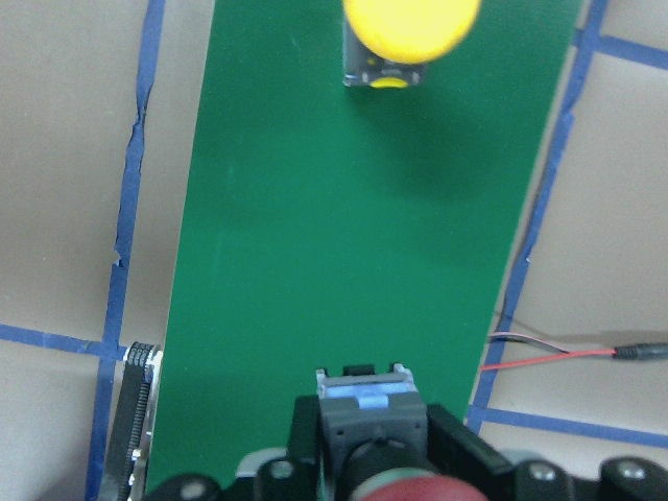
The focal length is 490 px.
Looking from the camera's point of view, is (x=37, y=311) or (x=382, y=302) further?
(x=37, y=311)

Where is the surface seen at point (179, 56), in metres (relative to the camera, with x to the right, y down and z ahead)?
(-0.087, -0.108, 0.269)

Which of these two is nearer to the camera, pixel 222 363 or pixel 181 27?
pixel 222 363

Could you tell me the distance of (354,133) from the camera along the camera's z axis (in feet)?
0.68

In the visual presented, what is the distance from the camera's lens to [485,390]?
1.041ft

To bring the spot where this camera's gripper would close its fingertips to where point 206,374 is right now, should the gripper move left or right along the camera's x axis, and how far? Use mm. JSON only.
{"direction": "left", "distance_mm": 73}

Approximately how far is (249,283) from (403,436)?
0.370 ft

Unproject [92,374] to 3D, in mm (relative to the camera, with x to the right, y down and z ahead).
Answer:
(-153, 78, 304)

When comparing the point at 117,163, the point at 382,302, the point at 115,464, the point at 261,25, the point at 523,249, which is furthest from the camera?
the point at 523,249

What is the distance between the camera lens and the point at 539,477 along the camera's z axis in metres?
0.10

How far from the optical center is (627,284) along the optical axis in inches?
12.02

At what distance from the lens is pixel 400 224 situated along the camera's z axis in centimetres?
21.8

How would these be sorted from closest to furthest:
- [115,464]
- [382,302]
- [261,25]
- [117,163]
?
[261,25] → [382,302] → [115,464] → [117,163]

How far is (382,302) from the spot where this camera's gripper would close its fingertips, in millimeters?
74

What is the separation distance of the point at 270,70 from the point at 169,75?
98 mm

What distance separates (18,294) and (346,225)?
0.21 metres

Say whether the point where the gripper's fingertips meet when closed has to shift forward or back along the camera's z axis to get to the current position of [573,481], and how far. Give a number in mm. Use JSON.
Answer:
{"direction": "back", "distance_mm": 55}

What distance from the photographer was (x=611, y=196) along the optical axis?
294mm

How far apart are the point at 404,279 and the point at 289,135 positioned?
0.270 feet

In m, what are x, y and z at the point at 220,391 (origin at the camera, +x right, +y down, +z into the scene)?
(-0.055, 0.067, 0.231)

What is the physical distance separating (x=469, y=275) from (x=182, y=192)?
6.67 inches

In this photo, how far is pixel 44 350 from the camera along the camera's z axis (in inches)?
11.82

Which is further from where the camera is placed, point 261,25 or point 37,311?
point 37,311

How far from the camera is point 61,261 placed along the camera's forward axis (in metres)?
0.29

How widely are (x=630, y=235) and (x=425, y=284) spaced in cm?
16.2

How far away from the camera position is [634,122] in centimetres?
28.5

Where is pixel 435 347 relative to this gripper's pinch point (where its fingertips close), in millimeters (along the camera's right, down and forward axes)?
(35, -12, 70)
